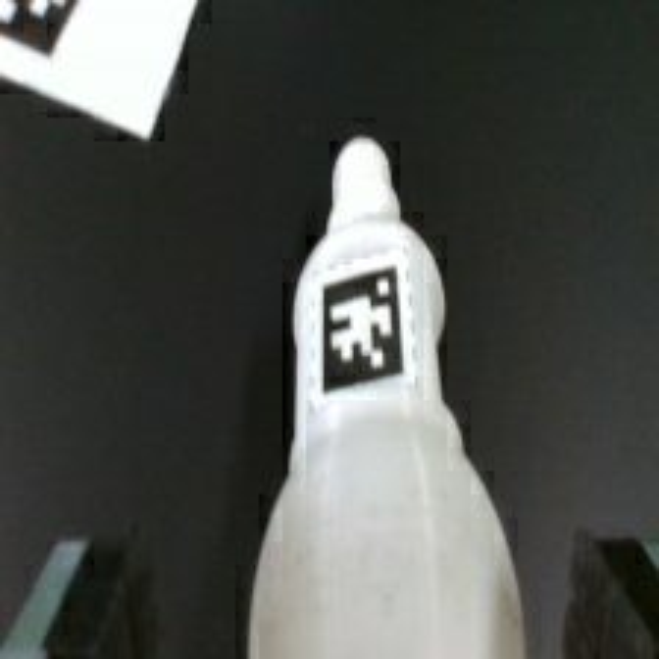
**Compute the depth of the spot at pixel (613, 513) in camera coordinates. Roughly is fine.**
I'd estimate 0.15 m.

**If I'm looking through this camera, how far away is the spot at pixel (83, 183)? Roughly is fine.**
Close to 0.18 m.

**What's the camera depth reading for the spot at pixel (225, 42)? Roughly is fine.**
The camera is 0.20 m from the spot at pixel (225, 42).

**How far from the camera would you say the spot at pixel (225, 330) is? Roughly is fine.**
The camera is 0.16 m from the spot at pixel (225, 330).

**In this picture, how far from the camera is the spot at pixel (269, 113)? Roughly is fine.**
Its depth is about 0.19 m.

**what is distance between the spot at pixel (269, 113) and the spot at pixel (127, 245)
Roughly is fine.**
Around 0.06 m.

**Tell me the distance from the camera to the spot at pixel (633, 86). Roughly is fine.**
It's about 0.21 m away.

